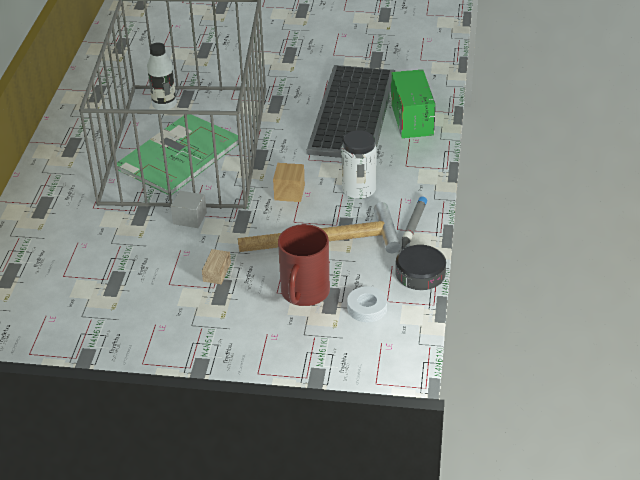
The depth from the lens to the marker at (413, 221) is 7.1 ft.
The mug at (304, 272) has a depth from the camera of 6.5 ft.
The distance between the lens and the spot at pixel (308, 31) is 8.8 ft.
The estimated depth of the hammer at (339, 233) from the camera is 7.0 ft.
